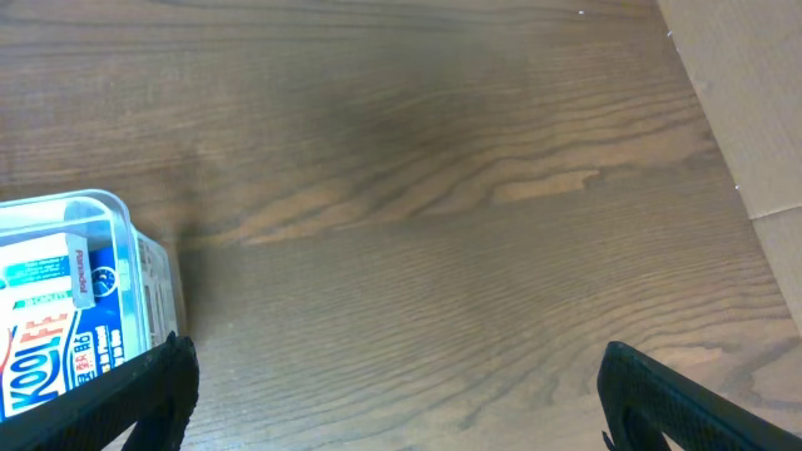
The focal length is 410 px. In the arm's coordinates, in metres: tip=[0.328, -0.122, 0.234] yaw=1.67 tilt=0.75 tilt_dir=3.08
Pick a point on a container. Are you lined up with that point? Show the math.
Container: pixel (84, 213)
Where the gripper would land if it went straight down: (353, 359)
Error right in the picture: about -0.174 m
Error up in the picture: about 0.087 m
Picture right, in the arm's axes = (cos(yaw), sin(yaw)) = (cos(1.67), sin(1.67)) = (-0.099, 0.995)
Picture up, in the arm's axes = (-sin(yaw), cos(yaw)) = (-0.995, -0.099)
Move = error right * picture right + error up * picture up = -0.174 * (-0.099, 0.995) + 0.087 * (-0.995, -0.099) = (-0.069, -0.182) m
New position = tip + move = (0.328, -0.122) + (-0.069, -0.182) = (0.259, -0.304) m
Length of the move = sqrt((-0.069)^2 + (-0.182)^2) = 0.195 m
Lined up (within 0.02 m)? 0.195 >= 0.02, so no
